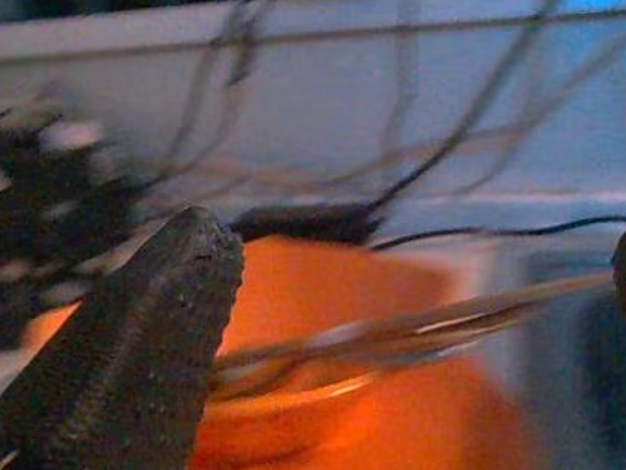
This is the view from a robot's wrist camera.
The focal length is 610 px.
Let me know whether the spot at pixel [526, 196] is farther from the camera than 900 millimeters. (yes/no) Answer: No
So how far away from us is the spot at pixel [171, 358] in this picture (millimeters)? Answer: Approx. 78 millimeters
Ranking the spot at pixel [572, 358] and the spot at pixel [565, 199] by distance from the camera, which comes out farther? Answer: The spot at pixel [565, 199]
What distance separates the spot at pixel [44, 348] from the camera (millimeters)? Answer: Approx. 71 millimeters
distance the spot at pixel [617, 20] and the spot at pixel [526, 196]
Report lengths in millimeters. Answer: Approx. 173 millimeters
How far is the spot at pixel [617, 20] from where the picture was taken (millimeters)? Answer: Approx. 463 millimeters
How far is the spot at pixel [405, 262] from me, looking through this camera (millimeters)? Answer: Approx. 349 millimeters
